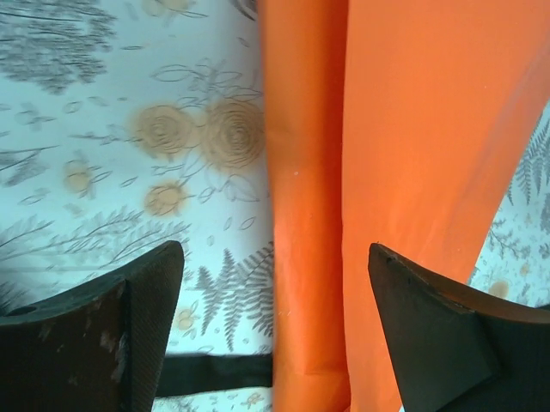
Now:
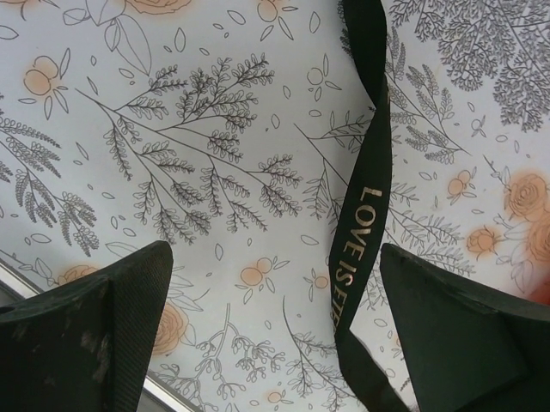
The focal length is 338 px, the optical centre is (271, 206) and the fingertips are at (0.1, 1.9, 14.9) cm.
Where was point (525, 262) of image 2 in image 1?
[230, 178]
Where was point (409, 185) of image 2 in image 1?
[26, 219]
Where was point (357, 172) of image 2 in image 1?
out of view
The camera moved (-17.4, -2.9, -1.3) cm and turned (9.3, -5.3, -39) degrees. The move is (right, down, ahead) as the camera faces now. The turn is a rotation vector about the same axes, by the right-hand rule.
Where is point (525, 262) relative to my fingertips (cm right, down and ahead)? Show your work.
Same point in image 1: (230, 178)
Lens distortion: small
With the camera's turn undone = (230, 178) rotated by (-9.3, 5.3, 39) degrees = (268, 220)
Disparity in x = 268 - 525 = -257 px
Pixels from centre = 268 - 271 = -3 px
Depth = (focal length · move right - pixels from centre · move ahead) / disparity = (338 · (-17.4) - (-3) · (-1.3)) / (-257) = (-5881.2 - 3.9) / (-257) = -5885.1 / (-257) = 22.9 cm
Right of the camera ≈ 17.5 cm
Down from the camera ≈ 3.8 cm
From the fingertips = (right, down, depth) - fingertips = (17.5, 3.8, 22.9) - (0.1, 1.9, 14.9) = (17.4, 1.9, 8.0) cm
Between the fingers? no
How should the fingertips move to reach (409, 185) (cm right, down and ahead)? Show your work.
Same point in image 1: (26, 219)
Lens distortion: small
With the camera's turn undone = (26, 219) rotated by (-9.3, 5.3, 39) degrees = (98, 131)
Disparity in x = 98 - 409 = -311 px
Pixels from centre = 98 - 271 = -173 px
Depth = (focal length · move right - pixels from centre · move ahead) / disparity = (338 · (-17.4) - (-173) · (-1.3)) / (-311) = (-5881.2 - 224.9) / (-311) = -6106.1 / (-311) = 19.6 cm
Right of the camera = (x - centre x) · depth / focal length = (409 - 271) · 19.6 / 338 = 8.0 cm
Down from the camera = (y - centre y) · depth / focal length = (185 - 206) · 19.6 / 338 = -1.2 cm
From the fingertips = (right, down, depth) - fingertips = (8.0, -1.2, 19.6) - (0.1, 1.9, 14.9) = (7.9, -3.1, 4.7) cm
Between the fingers? no
